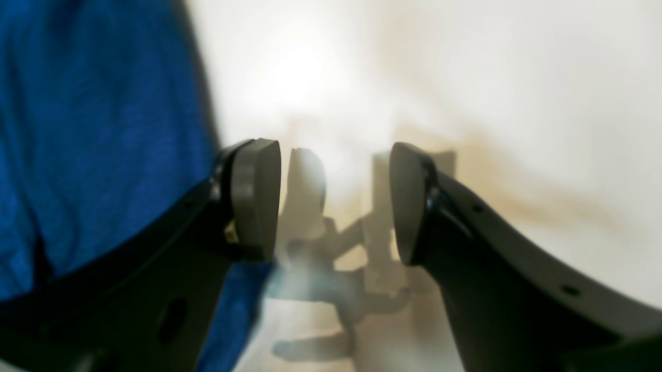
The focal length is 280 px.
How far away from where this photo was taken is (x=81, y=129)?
0.16 meters

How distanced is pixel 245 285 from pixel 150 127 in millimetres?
105

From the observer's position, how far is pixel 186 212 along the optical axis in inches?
3.02

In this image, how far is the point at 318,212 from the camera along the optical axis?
156 millimetres

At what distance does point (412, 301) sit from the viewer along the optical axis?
0.17 meters

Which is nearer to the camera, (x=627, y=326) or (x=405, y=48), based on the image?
(x=627, y=326)

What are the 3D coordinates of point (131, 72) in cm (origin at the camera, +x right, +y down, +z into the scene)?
(-10.5, -5.9, 14.7)

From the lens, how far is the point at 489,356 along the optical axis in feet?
0.21

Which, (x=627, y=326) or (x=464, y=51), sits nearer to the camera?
(x=627, y=326)

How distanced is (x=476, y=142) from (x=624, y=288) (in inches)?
4.63

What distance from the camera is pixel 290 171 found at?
0.496 ft

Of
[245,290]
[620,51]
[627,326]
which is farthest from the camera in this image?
[245,290]

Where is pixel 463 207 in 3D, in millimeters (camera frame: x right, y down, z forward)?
(36, 6, 77)

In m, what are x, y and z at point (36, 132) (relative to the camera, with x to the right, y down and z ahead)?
(-0.170, -0.031, 0.161)

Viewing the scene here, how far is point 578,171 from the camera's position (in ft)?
0.46

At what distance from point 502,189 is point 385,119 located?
7.0 cm

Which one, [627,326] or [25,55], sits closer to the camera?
[627,326]

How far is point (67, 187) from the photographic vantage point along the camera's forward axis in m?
0.17

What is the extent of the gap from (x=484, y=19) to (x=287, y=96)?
0.10 meters

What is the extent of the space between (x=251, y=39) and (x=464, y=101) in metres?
0.11

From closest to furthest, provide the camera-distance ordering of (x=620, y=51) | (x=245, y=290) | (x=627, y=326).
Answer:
(x=627, y=326)
(x=620, y=51)
(x=245, y=290)

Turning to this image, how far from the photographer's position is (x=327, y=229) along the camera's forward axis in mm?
158
